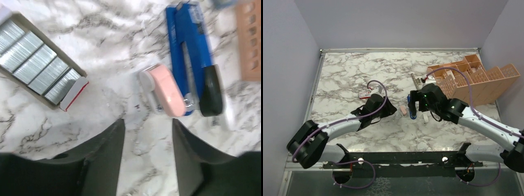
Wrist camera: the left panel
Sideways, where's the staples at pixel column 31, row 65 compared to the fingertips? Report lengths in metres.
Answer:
left by 0.095m
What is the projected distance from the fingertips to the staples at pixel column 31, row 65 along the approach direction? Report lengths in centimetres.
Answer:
roughly 3.3cm
